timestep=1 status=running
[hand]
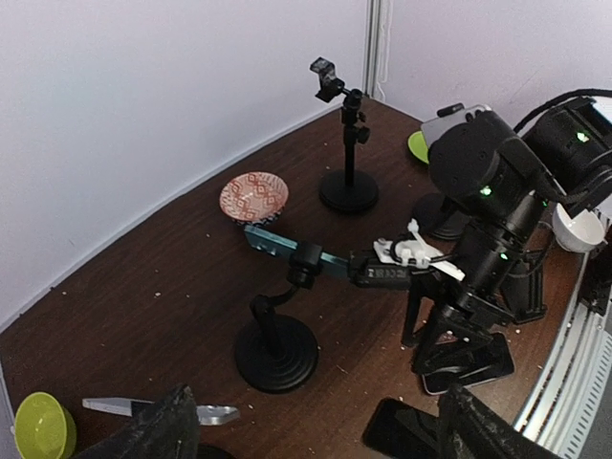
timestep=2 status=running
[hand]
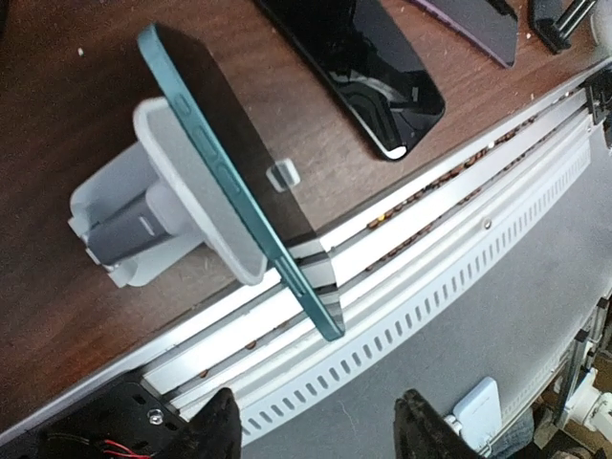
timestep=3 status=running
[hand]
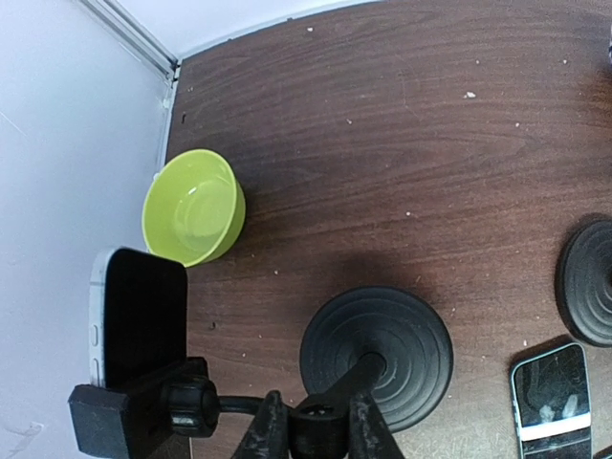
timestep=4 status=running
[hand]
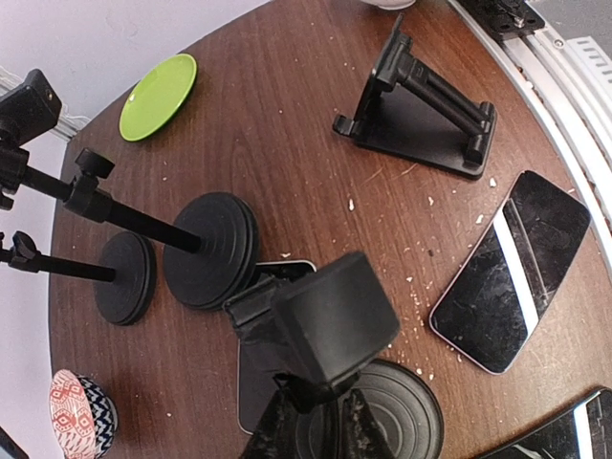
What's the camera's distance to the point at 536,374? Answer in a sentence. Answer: In camera coordinates, the point at 536,374 has a depth of 17.7 cm.
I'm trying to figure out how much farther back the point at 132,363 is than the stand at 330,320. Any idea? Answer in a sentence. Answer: Along the optical axis, the point at 132,363 is offset behind the stand at 330,320 by 23.5 cm.
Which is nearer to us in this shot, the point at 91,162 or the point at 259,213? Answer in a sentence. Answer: Of the point at 91,162 and the point at 259,213, the lower depth value goes to the point at 91,162.
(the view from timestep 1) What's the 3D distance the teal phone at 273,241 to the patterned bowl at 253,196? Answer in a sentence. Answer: A straight line from the teal phone at 273,241 to the patterned bowl at 253,196 would be 28.6 cm long.
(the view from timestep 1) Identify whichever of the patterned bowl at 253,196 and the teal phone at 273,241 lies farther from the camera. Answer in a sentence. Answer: In terms of distance to the camera, between the patterned bowl at 253,196 and the teal phone at 273,241 the larger belongs to the patterned bowl.
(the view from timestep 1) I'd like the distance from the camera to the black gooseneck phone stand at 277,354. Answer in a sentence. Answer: Relative to the camera, the black gooseneck phone stand at 277,354 sits at a depth of 39.0 cm.
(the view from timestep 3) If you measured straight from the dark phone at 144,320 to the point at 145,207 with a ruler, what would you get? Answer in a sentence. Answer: A straight line from the dark phone at 144,320 to the point at 145,207 would be 21.7 cm long.
